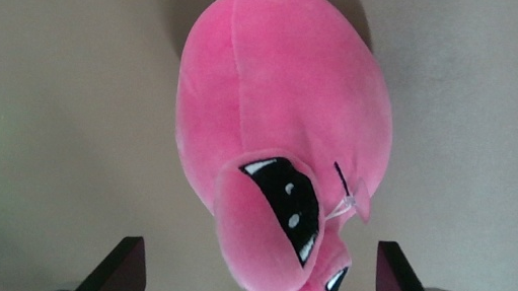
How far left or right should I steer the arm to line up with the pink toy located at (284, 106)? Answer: 1.0 centimetres to the right
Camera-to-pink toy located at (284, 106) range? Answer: 19.3 centimetres
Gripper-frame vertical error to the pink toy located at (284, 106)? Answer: 6.4 centimetres up
